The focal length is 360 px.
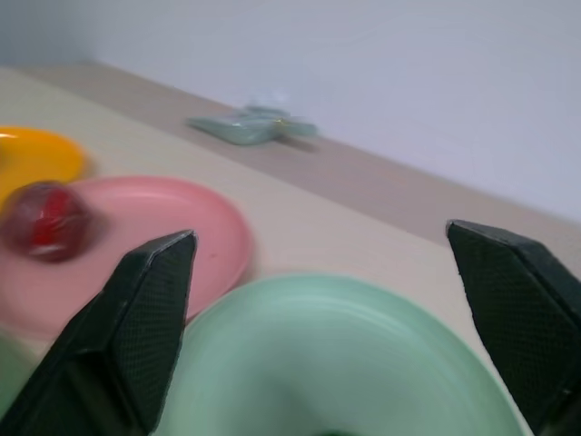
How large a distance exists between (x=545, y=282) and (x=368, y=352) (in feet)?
0.601

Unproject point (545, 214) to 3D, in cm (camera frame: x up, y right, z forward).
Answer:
(0.4, 33.6, 46.1)

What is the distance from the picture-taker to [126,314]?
6.1 cm

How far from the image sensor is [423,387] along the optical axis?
8.49 inches

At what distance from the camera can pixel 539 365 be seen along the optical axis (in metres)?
0.066

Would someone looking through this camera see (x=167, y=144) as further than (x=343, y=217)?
Yes

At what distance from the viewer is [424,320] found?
9.81 inches

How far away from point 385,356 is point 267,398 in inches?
3.27

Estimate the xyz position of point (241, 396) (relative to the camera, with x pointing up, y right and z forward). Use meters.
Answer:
(-0.097, -0.025, 0.194)

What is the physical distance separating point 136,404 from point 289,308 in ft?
0.625

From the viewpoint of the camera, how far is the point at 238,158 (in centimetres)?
46.8

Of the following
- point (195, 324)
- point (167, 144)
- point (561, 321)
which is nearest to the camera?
point (561, 321)

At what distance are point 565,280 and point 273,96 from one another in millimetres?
591

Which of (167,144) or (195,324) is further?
(167,144)

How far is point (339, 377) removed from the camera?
215 mm

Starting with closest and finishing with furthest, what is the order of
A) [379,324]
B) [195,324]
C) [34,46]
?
1. [195,324]
2. [379,324]
3. [34,46]

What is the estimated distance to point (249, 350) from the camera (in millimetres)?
217

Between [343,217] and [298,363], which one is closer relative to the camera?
[298,363]

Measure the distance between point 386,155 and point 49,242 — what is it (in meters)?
0.462

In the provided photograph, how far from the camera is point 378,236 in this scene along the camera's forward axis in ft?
1.178

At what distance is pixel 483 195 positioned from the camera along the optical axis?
486 mm

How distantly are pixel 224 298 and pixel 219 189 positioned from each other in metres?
0.182

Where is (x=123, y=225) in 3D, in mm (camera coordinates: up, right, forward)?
(-7, -141, 306)
